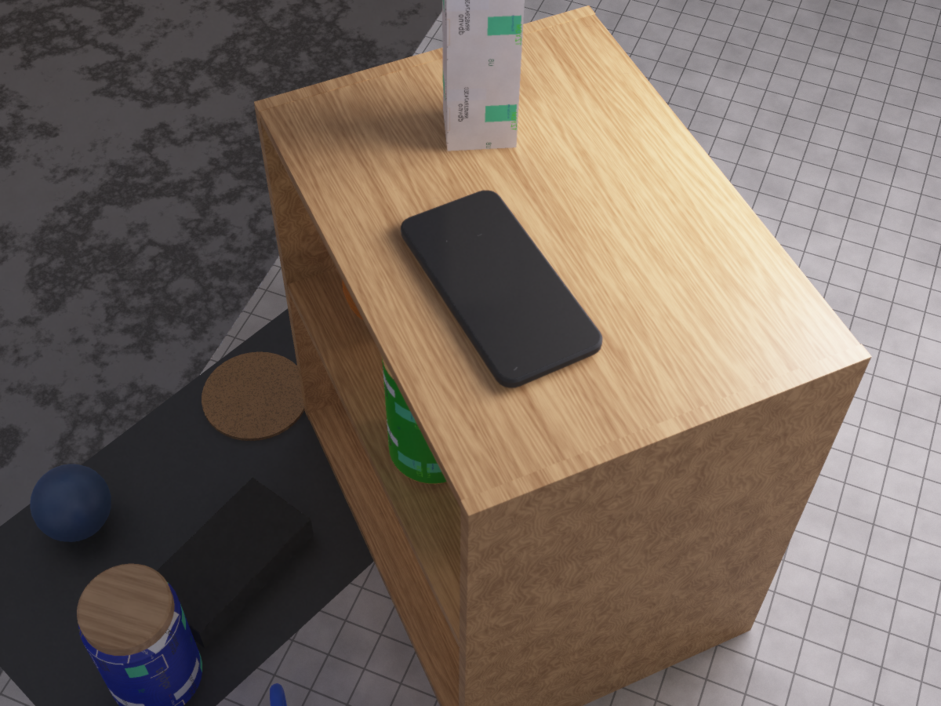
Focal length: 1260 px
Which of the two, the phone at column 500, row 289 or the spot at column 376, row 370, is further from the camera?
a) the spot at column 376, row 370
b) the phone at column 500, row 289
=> a)
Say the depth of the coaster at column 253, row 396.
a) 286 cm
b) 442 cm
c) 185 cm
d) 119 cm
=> d)
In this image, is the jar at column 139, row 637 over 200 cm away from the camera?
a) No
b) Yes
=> a)
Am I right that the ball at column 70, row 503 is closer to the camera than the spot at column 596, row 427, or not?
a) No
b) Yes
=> a)
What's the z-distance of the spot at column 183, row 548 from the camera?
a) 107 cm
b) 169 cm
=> a)
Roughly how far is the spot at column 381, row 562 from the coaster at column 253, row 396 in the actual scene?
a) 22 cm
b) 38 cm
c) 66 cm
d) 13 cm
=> a)
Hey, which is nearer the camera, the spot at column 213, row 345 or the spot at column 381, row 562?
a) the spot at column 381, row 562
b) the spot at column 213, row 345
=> a)
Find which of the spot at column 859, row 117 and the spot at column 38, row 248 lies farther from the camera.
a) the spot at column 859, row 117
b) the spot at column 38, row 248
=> b)
